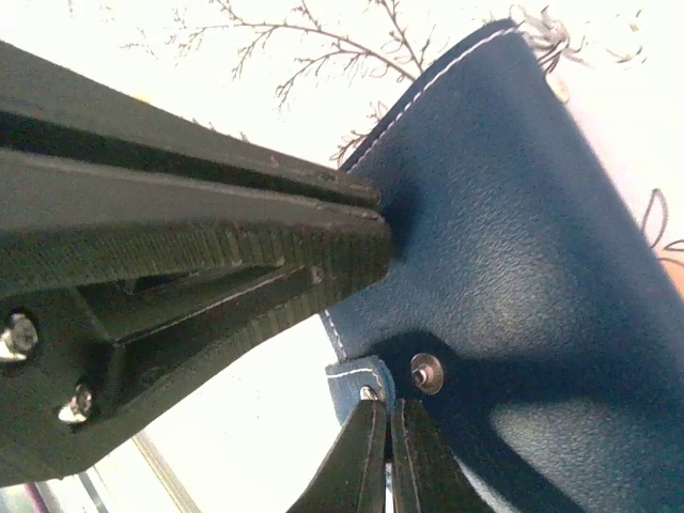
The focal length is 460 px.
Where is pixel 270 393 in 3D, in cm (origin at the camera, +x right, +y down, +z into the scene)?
(-2.6, 5.0, 17.0)

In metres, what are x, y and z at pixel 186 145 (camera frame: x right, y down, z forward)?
(-0.027, -0.019, 0.084)

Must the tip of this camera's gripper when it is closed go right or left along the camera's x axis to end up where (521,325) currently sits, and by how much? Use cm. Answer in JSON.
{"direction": "right", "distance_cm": 2.2}

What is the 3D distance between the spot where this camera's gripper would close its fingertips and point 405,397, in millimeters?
10

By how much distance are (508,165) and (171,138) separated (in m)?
0.060

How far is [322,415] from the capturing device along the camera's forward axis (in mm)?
152

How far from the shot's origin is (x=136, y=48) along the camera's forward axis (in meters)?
0.194

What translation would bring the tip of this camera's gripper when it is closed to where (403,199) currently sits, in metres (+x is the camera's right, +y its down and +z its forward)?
(0.002, -0.047, 0.001)

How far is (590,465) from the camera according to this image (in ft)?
0.254

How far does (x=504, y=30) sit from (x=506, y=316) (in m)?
0.052

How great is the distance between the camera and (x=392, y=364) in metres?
0.104

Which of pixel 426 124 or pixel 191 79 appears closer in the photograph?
pixel 426 124

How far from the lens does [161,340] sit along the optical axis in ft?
0.320

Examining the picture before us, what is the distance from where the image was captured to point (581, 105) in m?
0.085

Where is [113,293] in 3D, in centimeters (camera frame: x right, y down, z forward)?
(-4.8, 0.8, 10.2)

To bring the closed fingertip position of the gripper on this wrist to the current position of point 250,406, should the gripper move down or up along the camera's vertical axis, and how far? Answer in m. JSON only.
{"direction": "down", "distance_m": 0.023}

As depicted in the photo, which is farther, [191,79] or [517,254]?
[191,79]

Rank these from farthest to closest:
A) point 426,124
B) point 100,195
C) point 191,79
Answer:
point 191,79, point 426,124, point 100,195

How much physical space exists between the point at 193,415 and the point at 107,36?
0.559 feet

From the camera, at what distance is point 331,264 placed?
88 millimetres

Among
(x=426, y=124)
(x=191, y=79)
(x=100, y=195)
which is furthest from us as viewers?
(x=191, y=79)

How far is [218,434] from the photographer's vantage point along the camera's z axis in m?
0.201

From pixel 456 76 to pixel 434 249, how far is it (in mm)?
33

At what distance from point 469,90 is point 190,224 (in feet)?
0.176

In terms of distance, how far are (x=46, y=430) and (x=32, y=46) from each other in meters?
0.262

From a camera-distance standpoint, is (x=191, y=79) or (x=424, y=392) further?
(x=191, y=79)

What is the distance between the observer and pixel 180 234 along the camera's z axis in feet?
0.235
